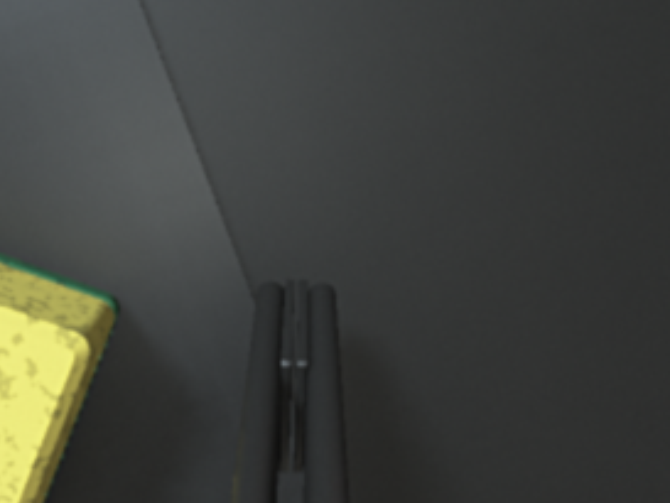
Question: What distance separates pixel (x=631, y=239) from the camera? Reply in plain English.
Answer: The image puts pixel (x=631, y=239) at a depth of 0.156m.

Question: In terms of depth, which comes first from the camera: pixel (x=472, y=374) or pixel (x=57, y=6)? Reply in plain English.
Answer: Of pixel (x=472, y=374) and pixel (x=57, y=6), the one in front from the camera's view is pixel (x=57, y=6).

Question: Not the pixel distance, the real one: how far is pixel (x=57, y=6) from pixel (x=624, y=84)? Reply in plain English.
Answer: The vector from pixel (x=57, y=6) to pixel (x=624, y=84) has a length of 0.122m.

